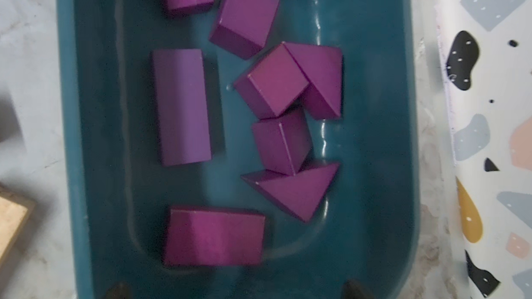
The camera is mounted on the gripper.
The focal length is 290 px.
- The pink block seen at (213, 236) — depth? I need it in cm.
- It's roughly 16.7 cm from the lens.
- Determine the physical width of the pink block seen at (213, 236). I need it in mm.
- Probably around 32 mm.
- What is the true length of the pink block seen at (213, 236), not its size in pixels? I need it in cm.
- It's 5.7 cm long.
